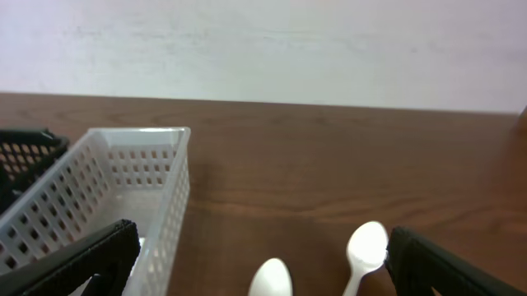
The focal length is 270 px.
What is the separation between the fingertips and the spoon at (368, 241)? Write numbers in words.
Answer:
twenty-three centimetres
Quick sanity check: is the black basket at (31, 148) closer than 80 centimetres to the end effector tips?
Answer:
yes
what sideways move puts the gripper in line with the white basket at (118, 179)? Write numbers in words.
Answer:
left nineteen centimetres
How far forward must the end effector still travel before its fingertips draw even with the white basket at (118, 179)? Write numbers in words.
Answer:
twenty-three centimetres
